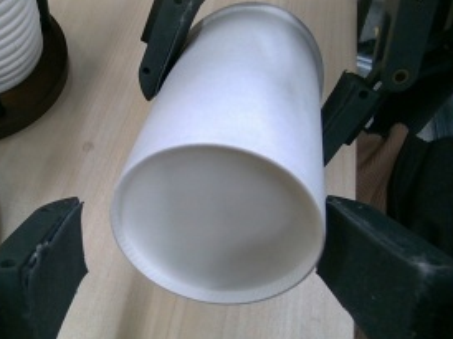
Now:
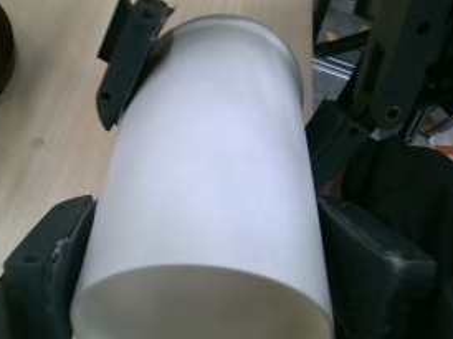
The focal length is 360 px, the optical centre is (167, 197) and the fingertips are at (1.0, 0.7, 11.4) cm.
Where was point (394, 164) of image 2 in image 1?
[443, 166]
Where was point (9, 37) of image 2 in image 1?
[63, 48]
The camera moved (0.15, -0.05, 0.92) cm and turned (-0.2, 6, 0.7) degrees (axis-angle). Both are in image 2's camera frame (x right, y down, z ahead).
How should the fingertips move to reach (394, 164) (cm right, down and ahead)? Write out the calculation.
In image 1: (443, 166)
Lens distortion: small
Without the rotation = (443, 166) rotated by (0.2, -6, -0.7) degrees = (387, 164)
Shift in x = 387 - 394 = -7 px, too small to triangulate
Depth ≈ 29.0 cm
Right of the camera = (x - centre x) * depth / focal length = (394 - 167) * 29.0 / 360 = 18.3 cm
Down from the camera = (y - centre y) * depth / focal length = (164 - 197) * 29.0 / 360 = -2.7 cm
Offset = (right, down, depth) - fingertips = (18.3, -2.7, 29.0) - (1.0, 0.7, 11.4) = (17.3, -3.4, 17.6) cm
Would the fingertips close on that exact spot? no
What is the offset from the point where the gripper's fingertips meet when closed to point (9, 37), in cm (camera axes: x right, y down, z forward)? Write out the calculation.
In image 1: (63, 48)
Lens distortion: small
Without the rotation = (63, 48) rotated by (0.2, -6, -0.7) degrees = (19, 42)
Shift in x = 19 - 9 = 10 px
Pixels from centre = 19 - 167 = -148 px
Depth = (focal length * move right - pixels from centre * move ahead) / shift = (360 * 0.15 - (-148) * 0.92) / 10 = (54 - (-136.16)) / 10 = 190.16 / 10 = 19.0 cm
Right of the camera = (x - centre x) * depth / focal length = (9 - 167) * 19.0 / 360 = -8.3 cm
Down from the camera = (y - centre y) * depth / focal length = (37 - 197) * 19.0 / 360 = -8.4 cm
Offset = (right, down, depth) - fingertips = (-8.3, -8.4, 19.0) - (1.0, 0.7, 11.4) = (-9.3, -9.1, 7.6) cm
Would the fingertips close on that exact spot? no
